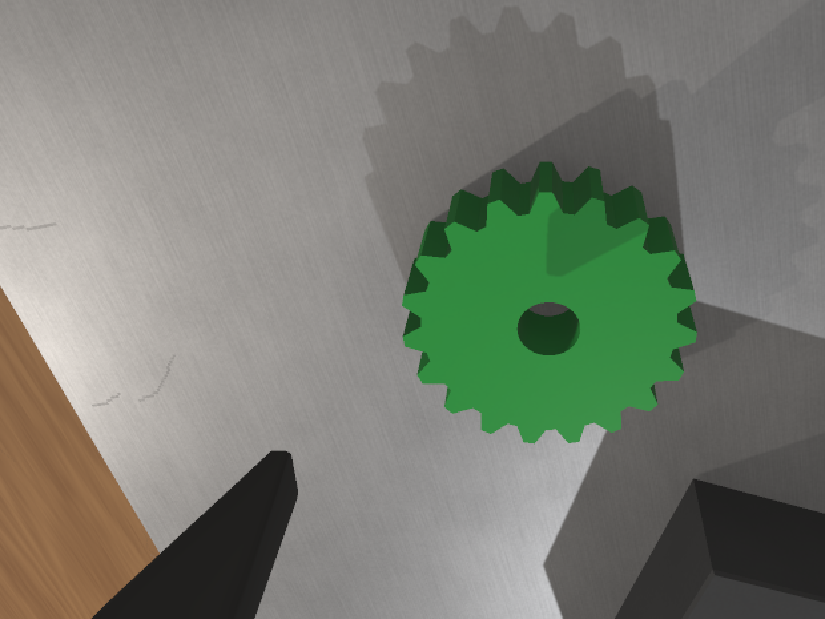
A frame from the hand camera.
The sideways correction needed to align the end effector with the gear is 0.5 cm left.
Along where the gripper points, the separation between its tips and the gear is 2.9 cm.
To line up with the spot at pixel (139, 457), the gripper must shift left.
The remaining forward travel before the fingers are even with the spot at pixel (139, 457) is 4.6 cm.
